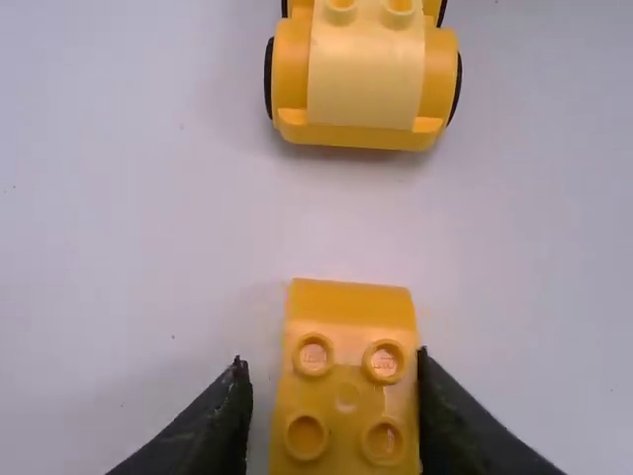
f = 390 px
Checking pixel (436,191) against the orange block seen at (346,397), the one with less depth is the orange block seen at (346,397).
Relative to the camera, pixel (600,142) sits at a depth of 143 mm.
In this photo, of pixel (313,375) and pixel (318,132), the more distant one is pixel (318,132).
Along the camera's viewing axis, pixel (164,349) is 108 mm out.
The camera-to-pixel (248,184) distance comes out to 131 mm.
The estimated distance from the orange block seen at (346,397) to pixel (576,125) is 135 mm.
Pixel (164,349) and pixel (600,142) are 167 mm apart.
